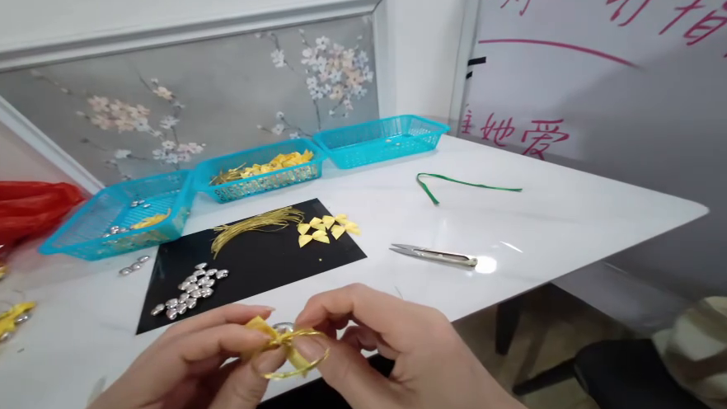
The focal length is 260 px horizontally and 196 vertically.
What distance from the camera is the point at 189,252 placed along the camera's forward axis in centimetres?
37.9

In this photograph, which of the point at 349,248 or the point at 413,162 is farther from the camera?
the point at 413,162

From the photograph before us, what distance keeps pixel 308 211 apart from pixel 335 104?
0.405 meters

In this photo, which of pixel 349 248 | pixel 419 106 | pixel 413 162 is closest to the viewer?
pixel 349 248

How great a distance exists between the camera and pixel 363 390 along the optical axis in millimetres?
110

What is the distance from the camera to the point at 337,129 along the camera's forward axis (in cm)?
68.9

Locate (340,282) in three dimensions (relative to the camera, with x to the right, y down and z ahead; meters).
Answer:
(-0.029, 0.123, 0.306)

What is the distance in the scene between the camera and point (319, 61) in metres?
0.586

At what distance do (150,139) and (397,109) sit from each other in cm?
61.3

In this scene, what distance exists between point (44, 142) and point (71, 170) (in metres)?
0.076

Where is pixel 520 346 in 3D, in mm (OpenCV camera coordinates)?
(471, 574, 842)

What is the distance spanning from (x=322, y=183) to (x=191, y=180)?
0.268m

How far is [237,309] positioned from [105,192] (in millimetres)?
624

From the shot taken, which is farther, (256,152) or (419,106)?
(419,106)

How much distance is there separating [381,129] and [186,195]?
527 millimetres

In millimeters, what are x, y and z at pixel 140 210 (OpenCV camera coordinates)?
(-492, 17, 517)

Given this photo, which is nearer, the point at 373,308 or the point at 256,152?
the point at 373,308

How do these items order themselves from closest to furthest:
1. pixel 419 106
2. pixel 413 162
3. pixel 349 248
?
1. pixel 349 248
2. pixel 413 162
3. pixel 419 106

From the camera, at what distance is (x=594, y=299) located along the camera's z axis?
2.344 feet

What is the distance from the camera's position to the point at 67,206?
17.01 inches

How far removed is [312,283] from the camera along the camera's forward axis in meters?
0.308

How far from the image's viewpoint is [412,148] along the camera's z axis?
62.4cm

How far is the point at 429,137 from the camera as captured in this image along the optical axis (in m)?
0.625
